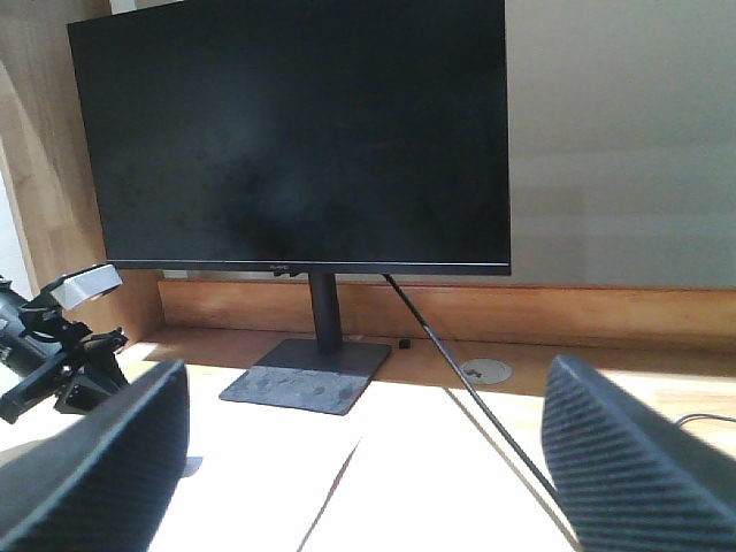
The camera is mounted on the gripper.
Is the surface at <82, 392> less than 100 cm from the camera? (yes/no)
Yes.

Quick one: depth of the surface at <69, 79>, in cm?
80.1

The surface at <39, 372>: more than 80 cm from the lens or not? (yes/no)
No.

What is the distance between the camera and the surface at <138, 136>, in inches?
28.1

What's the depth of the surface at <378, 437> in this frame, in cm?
59.5

